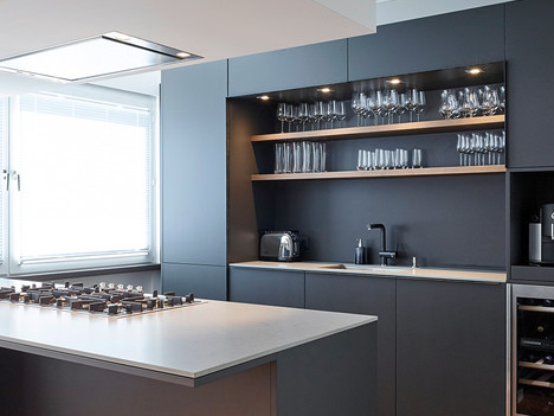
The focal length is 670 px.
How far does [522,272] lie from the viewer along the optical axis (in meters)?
3.59

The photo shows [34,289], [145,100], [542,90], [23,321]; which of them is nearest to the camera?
[23,321]

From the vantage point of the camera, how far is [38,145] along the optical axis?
4.86m

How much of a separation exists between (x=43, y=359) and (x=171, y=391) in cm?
58

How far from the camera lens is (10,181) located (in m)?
4.65

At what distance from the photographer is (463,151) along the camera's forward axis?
13.2ft

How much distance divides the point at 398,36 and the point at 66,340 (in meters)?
2.94

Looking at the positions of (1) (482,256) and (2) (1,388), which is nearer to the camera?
(2) (1,388)

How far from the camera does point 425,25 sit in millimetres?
3980

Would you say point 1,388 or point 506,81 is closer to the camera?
point 1,388

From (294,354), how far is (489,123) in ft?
8.29

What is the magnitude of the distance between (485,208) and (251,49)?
2155 millimetres

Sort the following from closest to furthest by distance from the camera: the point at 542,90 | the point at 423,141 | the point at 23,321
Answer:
the point at 23,321 < the point at 542,90 < the point at 423,141

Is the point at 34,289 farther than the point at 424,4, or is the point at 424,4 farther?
the point at 424,4

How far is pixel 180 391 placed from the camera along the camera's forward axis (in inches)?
75.2

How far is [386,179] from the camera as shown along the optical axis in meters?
4.62

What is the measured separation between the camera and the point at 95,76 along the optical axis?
2919 mm

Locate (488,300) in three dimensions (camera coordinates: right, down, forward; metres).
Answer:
(1.11, 0.50, 3.64)

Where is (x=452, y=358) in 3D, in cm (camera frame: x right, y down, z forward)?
(95, 83, 372)

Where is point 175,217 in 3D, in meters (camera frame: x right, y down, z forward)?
(-0.74, 0.08, 4.89)

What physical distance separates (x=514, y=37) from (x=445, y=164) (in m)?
0.87

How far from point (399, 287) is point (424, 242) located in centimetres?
61

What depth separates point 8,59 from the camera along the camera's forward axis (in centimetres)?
273
